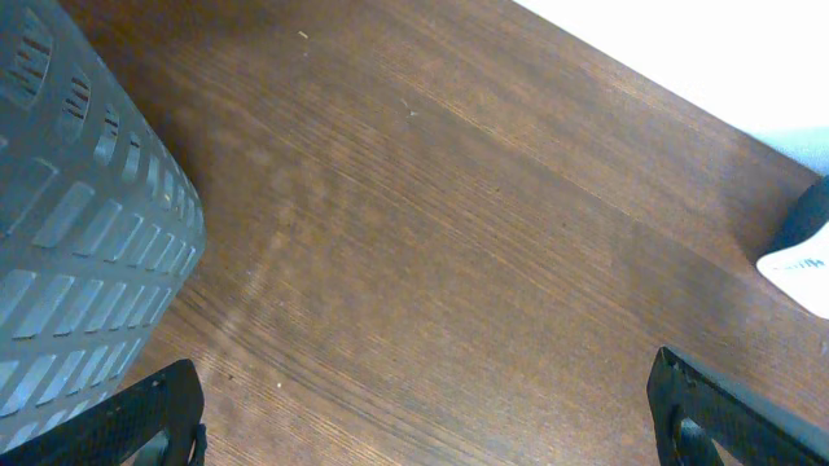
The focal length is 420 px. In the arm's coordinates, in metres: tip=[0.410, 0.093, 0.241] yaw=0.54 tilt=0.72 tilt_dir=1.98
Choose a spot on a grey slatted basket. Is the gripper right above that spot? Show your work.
Grey slatted basket: at (101, 219)
Going straight down, the gripper lands at: (377, 353)
Gap right in the picture ≈ -0.126 m
Gap up in the picture ≈ 0.059 m
Picture right, in the arm's axes = (cos(yaw), sin(yaw)) = (cos(0.54), sin(0.54)) = (0.858, 0.514)
Picture up, in the arm's axes = (-sin(yaw), cos(yaw)) = (-0.514, 0.858)
Move = gap right · picture right + gap up · picture up = -0.126 · (0.858, 0.514) + 0.059 · (-0.514, 0.858) = (-0.138, -0.014) m
Goal = tip + move = (0.410, 0.093) + (-0.138, -0.014) = (0.272, 0.079) m
Distance to move = √((-0.138)² + (-0.014)²) = 0.139 m
Lined up (within 0.02 m)? 0.139 ≥ 0.02, so no
